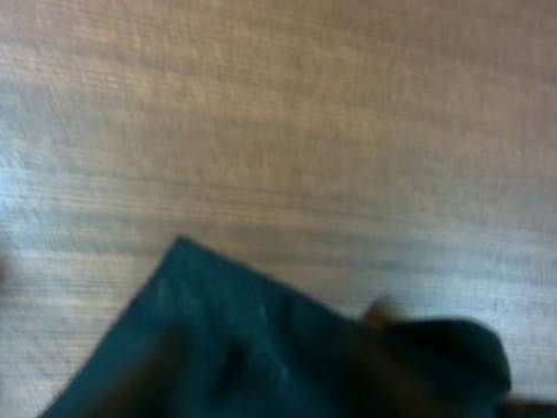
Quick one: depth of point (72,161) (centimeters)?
About 12.9 centimeters.
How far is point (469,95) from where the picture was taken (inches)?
About 7.1 inches.
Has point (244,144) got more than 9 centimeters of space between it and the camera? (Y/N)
Y.
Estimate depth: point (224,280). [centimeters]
About 13.6 centimeters.
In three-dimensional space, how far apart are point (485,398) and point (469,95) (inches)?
About 5.3 inches.
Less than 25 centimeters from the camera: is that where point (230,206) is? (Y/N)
Y.
